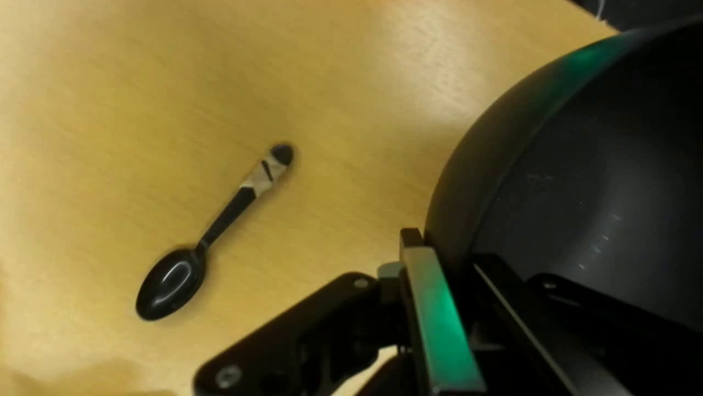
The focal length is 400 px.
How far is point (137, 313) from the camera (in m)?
0.310
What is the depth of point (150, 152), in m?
0.297
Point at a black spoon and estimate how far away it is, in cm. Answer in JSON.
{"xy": [172, 284], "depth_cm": 28.7}
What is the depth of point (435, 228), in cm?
14.0
